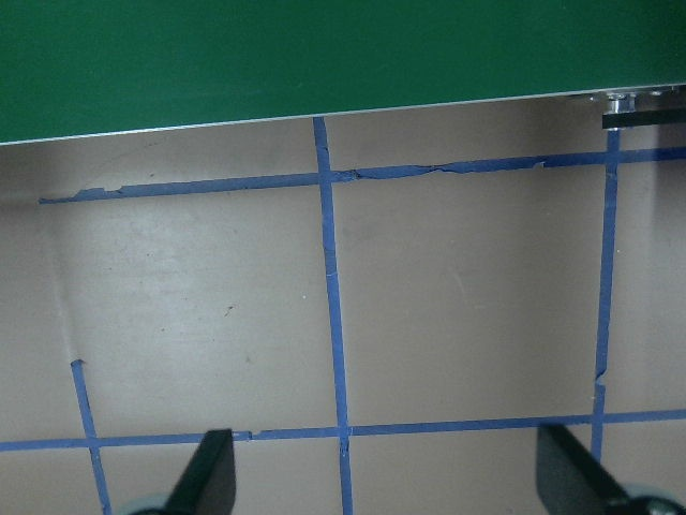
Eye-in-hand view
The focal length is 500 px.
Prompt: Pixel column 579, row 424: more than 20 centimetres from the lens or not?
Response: Yes.

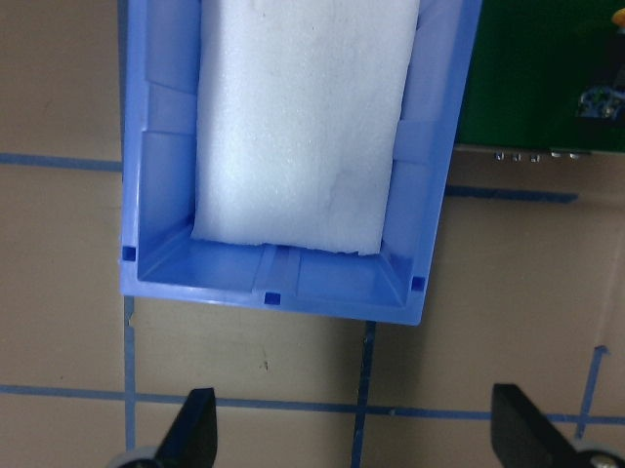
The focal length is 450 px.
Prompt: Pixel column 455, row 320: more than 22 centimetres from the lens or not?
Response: Yes.

